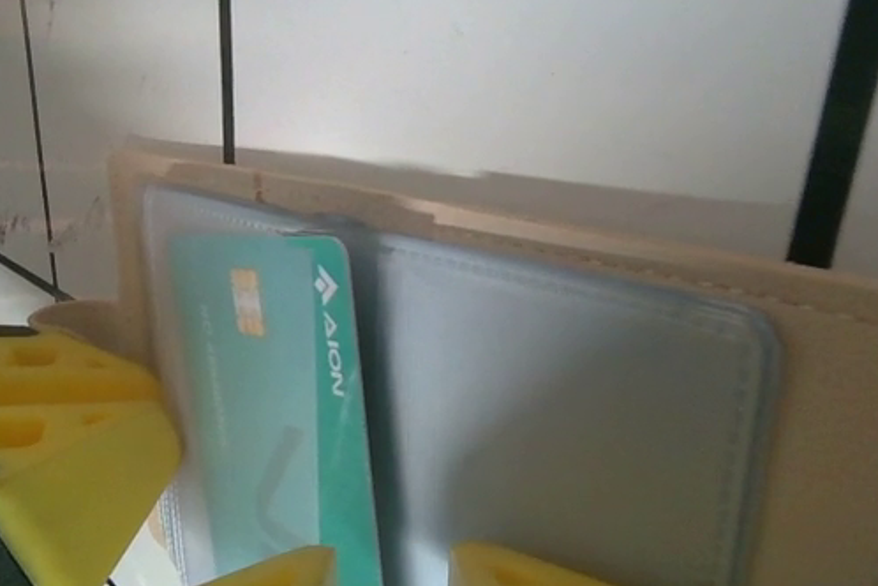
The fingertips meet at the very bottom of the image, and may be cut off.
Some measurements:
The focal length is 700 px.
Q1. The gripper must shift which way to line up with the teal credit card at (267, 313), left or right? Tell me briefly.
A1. Left, judging by the image.

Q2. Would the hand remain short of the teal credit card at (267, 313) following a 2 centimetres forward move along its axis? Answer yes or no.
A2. Yes.

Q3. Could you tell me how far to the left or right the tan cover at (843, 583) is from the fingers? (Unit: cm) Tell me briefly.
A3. Best guess: 4.5 centimetres to the right.

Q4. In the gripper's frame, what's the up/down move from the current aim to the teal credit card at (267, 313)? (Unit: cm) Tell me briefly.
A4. You need 2.4 centimetres up.

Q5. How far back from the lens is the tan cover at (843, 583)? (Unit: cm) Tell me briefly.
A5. 6.9 centimetres or so.

